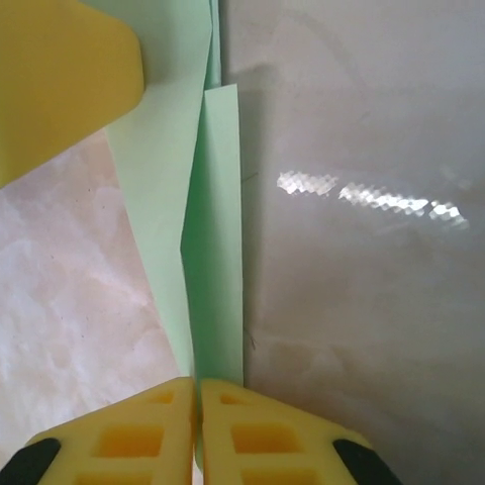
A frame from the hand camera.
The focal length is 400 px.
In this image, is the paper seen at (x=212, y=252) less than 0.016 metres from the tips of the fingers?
no
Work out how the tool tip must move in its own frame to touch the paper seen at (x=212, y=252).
right by 0.003 metres, up by 0.032 metres, forward by 0.012 metres
